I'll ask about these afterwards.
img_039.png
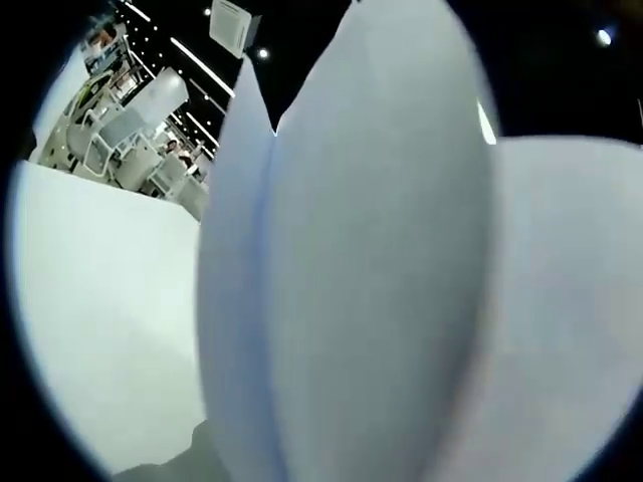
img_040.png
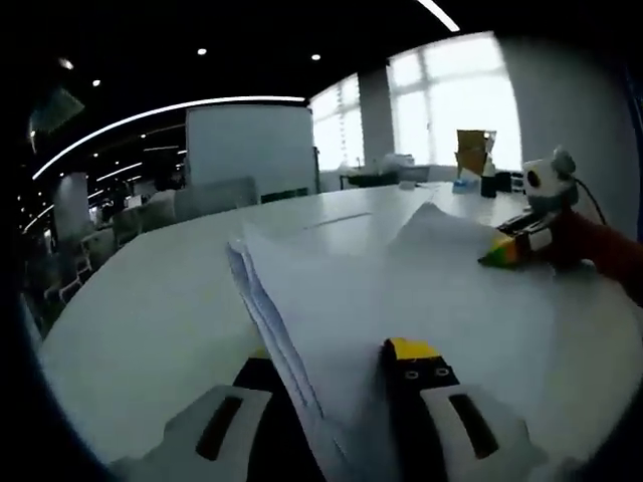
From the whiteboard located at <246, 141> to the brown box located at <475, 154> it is 1.54 metres.
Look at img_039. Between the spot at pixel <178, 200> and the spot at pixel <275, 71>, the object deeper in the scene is the spot at pixel <275, 71>.
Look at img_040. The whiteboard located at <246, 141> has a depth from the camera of 1.08 metres.
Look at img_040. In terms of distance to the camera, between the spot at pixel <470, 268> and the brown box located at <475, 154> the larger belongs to the brown box located at <475, 154>.
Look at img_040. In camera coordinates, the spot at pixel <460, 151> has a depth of 1.28 metres.
